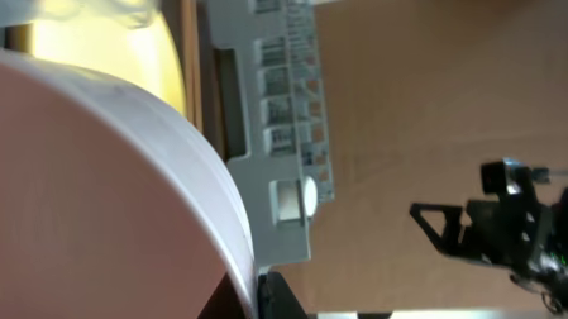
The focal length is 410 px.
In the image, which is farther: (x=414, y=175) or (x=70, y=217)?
(x=414, y=175)

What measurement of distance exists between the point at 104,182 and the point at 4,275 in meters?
0.050

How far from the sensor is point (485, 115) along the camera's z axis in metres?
1.035

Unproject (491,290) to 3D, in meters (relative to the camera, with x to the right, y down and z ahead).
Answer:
(0.498, 0.315, 1.037)

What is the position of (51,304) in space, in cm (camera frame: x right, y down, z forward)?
(-7.4, 4.6, 12.5)

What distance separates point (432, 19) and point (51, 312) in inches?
43.37

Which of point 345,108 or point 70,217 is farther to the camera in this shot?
point 345,108

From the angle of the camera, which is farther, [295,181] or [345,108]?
[345,108]

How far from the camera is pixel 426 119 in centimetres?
105.7

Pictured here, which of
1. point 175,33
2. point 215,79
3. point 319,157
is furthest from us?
point 319,157

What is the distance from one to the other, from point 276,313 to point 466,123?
107.6 cm

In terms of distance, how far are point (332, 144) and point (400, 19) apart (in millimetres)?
363

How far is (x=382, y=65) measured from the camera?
107.2cm

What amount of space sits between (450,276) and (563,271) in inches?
23.21

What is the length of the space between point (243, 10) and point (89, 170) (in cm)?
47.1

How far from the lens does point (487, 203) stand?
44.6 cm

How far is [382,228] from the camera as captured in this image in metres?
1.079

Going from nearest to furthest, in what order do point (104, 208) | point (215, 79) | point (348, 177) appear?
point (104, 208)
point (215, 79)
point (348, 177)

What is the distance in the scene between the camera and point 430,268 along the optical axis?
1.060 metres

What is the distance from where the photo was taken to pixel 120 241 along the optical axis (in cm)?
11.8

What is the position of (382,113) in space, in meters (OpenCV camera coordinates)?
(0.250, -0.119, 1.075)

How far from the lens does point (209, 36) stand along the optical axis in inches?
21.13

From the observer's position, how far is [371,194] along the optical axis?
1083 mm
